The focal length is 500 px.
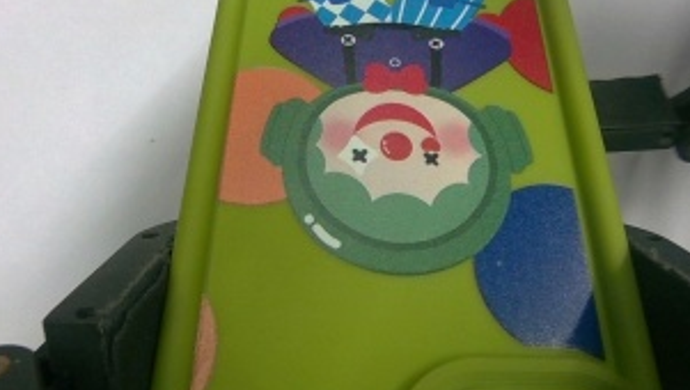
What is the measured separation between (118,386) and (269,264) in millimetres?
27

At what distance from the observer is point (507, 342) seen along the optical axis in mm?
73

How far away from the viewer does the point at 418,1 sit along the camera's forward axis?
0.325 ft

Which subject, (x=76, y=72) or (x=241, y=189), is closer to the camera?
(x=241, y=189)

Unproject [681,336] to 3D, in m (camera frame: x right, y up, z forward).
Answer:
(0.048, -0.020, 0.070)

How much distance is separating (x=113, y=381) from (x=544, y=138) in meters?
0.078

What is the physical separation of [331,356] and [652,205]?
0.165 metres

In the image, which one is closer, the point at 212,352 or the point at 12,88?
the point at 212,352

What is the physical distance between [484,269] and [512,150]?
0.89 inches

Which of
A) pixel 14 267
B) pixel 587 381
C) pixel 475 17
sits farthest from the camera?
pixel 14 267

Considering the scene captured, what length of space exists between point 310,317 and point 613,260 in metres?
0.049

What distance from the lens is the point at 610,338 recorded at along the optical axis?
0.243 feet

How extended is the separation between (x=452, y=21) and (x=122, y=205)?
0.409 ft

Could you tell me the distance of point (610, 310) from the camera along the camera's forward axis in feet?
0.248

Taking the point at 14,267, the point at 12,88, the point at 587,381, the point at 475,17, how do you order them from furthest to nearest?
the point at 12,88
the point at 14,267
the point at 475,17
the point at 587,381

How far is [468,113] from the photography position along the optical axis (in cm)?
8.9

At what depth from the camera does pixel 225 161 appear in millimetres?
84

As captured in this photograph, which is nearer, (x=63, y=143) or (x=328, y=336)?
(x=328, y=336)

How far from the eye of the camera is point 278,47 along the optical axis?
0.307 feet

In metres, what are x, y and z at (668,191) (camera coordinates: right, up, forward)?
(0.124, 0.001, 0.189)

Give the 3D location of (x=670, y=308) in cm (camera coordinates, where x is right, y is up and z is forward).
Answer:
(4.8, -1.7, 7.2)

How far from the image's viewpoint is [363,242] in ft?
0.259

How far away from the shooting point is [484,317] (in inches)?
2.94
